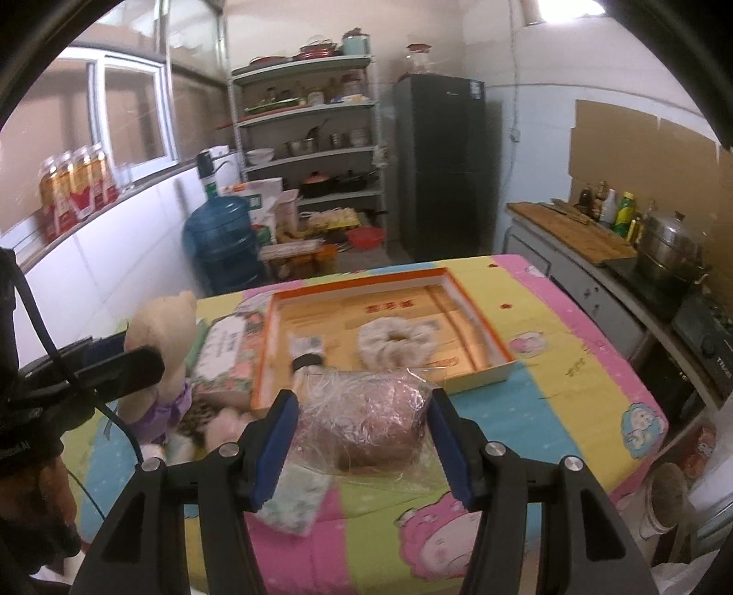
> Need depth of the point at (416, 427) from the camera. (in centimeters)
Maybe 10.3cm.
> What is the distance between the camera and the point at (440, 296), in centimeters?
About 45.4cm.
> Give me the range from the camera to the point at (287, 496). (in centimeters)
20.7cm.
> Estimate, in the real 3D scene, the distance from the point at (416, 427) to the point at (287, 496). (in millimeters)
Straight line: 177mm.
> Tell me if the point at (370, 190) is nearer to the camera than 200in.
yes
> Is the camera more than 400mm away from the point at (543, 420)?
no
